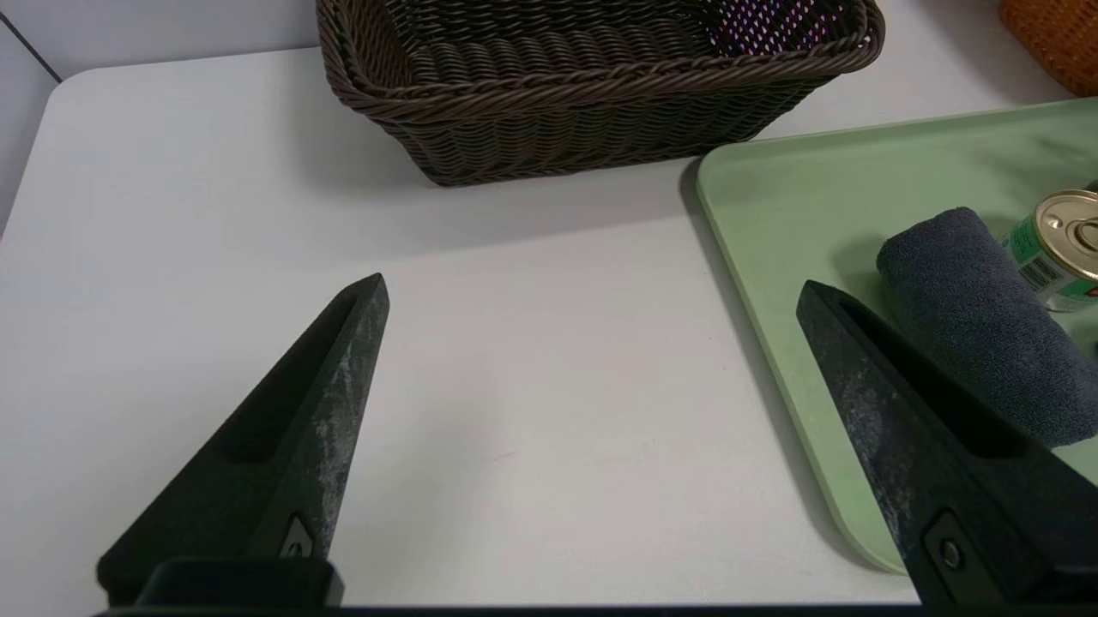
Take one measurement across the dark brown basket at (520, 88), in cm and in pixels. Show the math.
Actual size ≈ 26.0 cm
Edges: (334, 92), (809, 92)
Size in the image = 809 - 334 = 475 px
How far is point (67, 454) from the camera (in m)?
0.27
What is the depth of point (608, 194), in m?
0.36
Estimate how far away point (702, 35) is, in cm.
42.8
